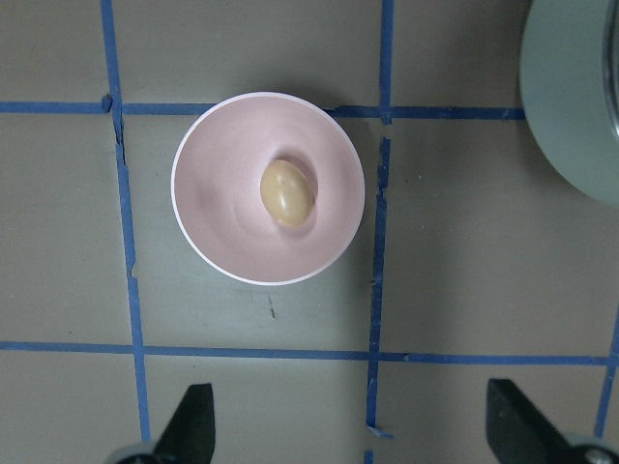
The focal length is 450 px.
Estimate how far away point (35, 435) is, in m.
0.400
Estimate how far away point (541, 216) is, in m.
0.343
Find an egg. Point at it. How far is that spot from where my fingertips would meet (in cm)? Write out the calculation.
Where the fingertips would meet: pixel (346, 394), depth ≈ 16.0 cm
Egg: pixel (286, 195), depth ≈ 33.2 cm
Forward = object depth - fingertip depth = 33.2 - 16.0 = 17.2 cm
Right of the fingertips ≈ -3.1 cm
Down from the fingertips ≈ -8.6 cm
Total distance = sqrt(forward^2 + right^2 + down^2) = sqrt(17.2^2 + (-3.1)^2 + (-8.6)^2) = 19.5 cm
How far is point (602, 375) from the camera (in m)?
0.377
